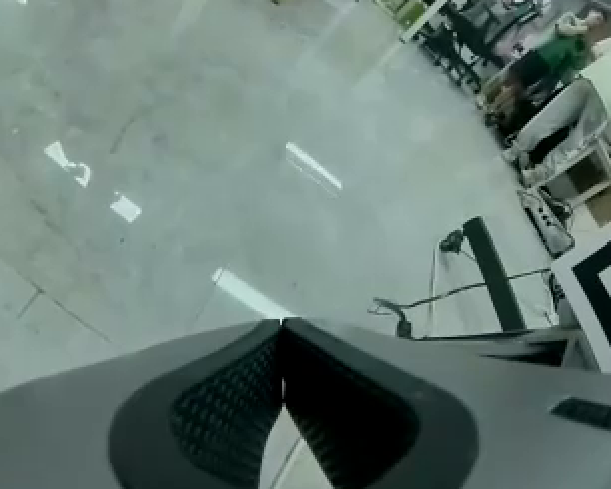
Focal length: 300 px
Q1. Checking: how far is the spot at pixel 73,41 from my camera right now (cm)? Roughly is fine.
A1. 33

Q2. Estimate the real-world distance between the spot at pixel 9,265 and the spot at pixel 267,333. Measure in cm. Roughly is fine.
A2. 30

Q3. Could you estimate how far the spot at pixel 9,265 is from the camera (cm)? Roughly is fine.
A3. 22

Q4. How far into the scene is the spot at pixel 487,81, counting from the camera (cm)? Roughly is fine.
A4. 296

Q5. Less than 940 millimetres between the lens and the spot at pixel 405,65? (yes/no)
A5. No

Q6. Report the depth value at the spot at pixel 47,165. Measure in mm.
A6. 268

